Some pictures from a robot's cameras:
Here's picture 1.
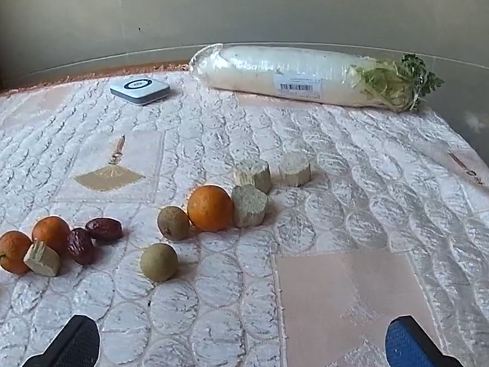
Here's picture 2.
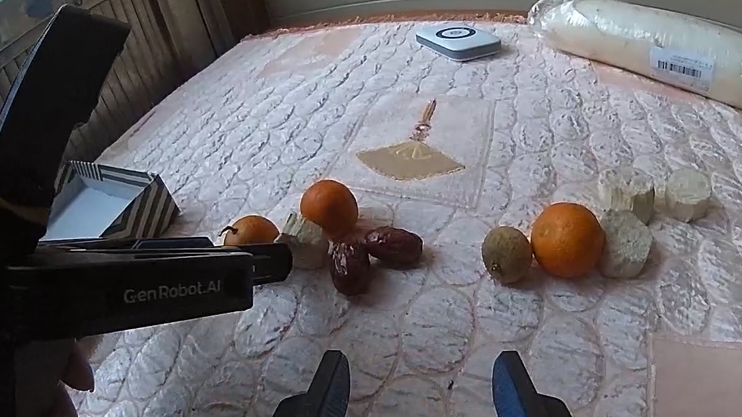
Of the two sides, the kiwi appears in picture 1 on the left.
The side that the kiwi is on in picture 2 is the right.
